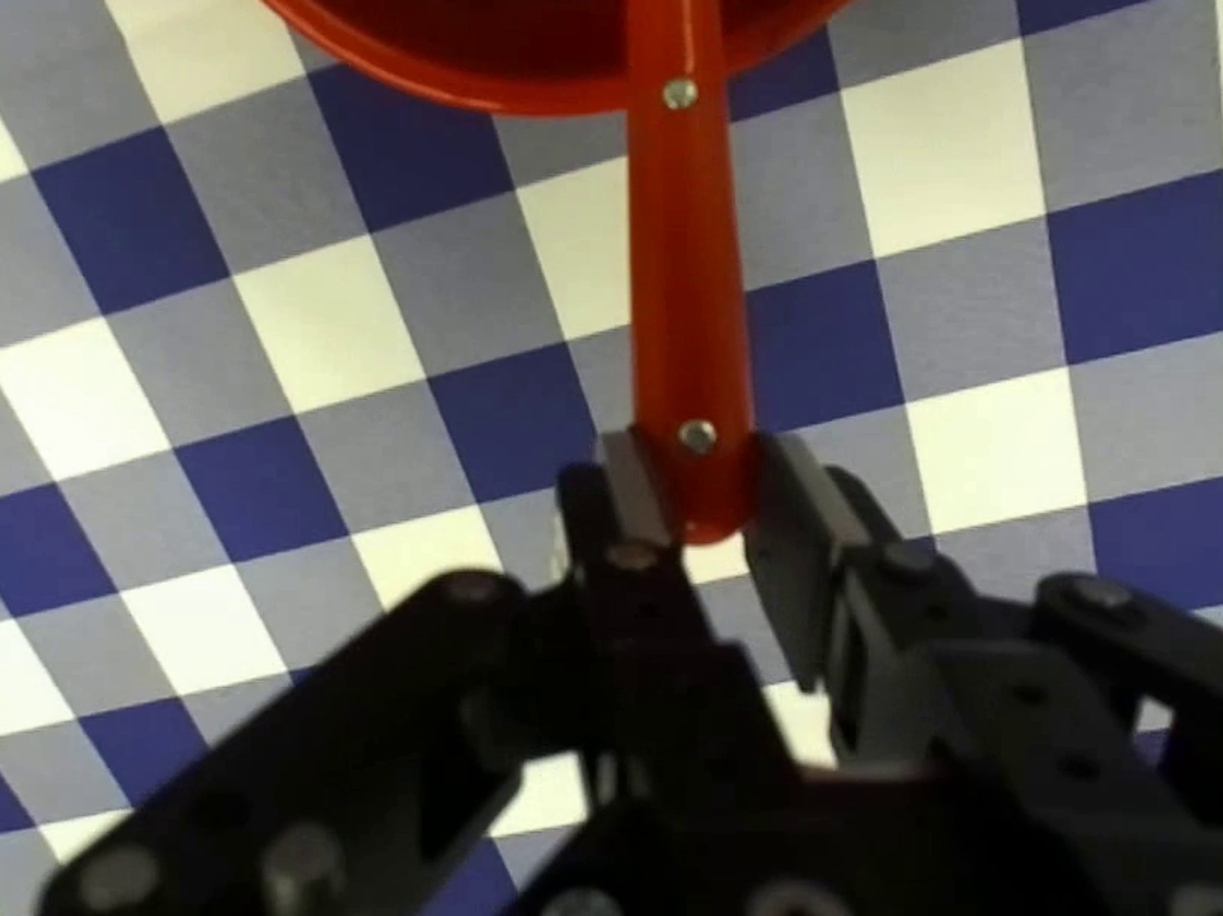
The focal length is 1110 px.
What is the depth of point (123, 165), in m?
0.290
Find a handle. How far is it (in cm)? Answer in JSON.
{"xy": [684, 254], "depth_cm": 16.6}
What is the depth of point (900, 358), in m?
0.290
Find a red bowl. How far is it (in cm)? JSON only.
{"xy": [497, 43], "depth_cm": 22.9}
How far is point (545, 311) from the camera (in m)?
0.295
